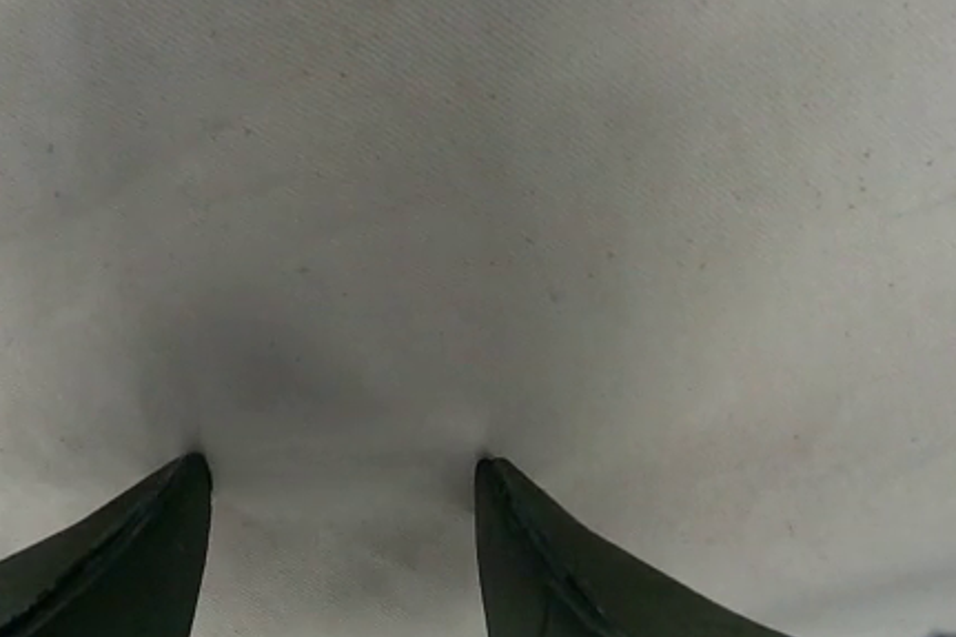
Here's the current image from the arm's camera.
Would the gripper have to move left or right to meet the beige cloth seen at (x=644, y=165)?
right
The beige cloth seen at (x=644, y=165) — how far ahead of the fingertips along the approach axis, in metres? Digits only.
0.009
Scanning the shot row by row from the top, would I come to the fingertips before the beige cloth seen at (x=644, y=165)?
no
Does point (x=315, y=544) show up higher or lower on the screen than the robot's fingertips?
lower
